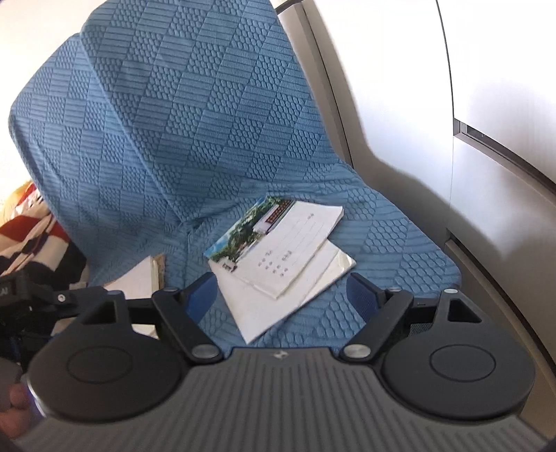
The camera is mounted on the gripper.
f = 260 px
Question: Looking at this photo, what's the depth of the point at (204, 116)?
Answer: 42.3 centimeters

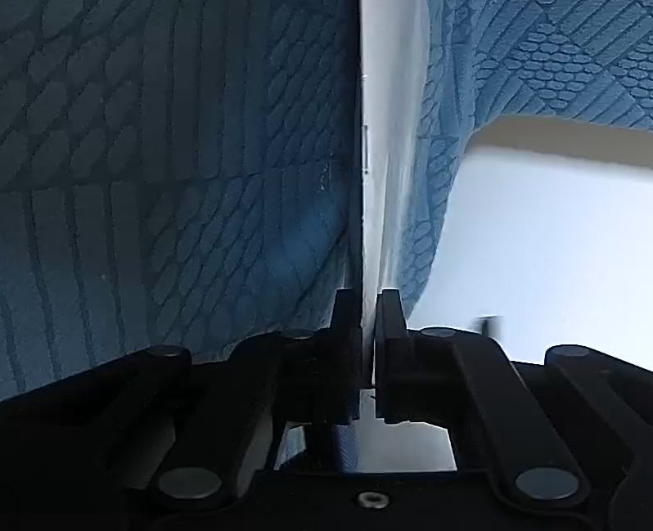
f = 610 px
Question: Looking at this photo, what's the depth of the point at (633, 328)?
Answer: 45.6 centimeters

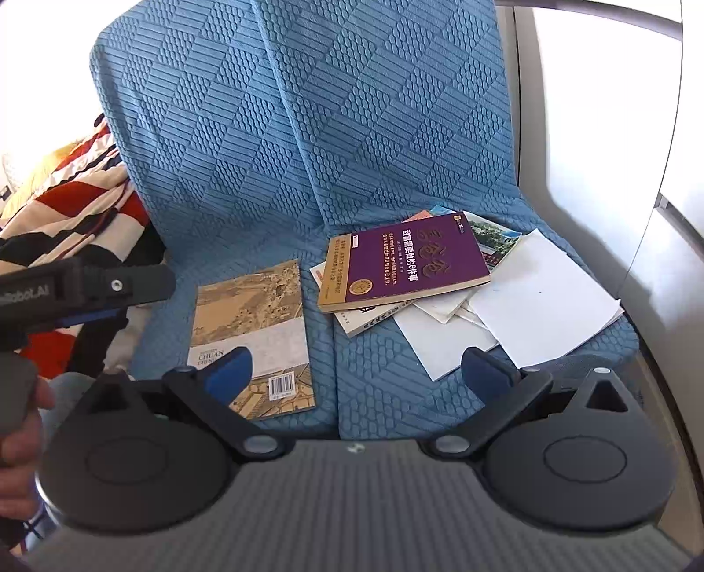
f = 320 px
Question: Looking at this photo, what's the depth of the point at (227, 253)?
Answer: 58.7 centimeters

